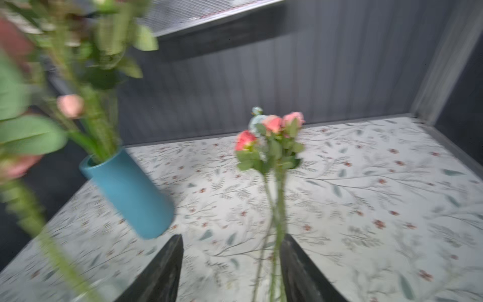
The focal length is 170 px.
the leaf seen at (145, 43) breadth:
37 millimeters
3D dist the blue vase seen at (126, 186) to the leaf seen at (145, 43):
240 millimeters
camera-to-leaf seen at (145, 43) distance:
277 millimeters
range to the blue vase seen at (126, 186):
323 millimeters
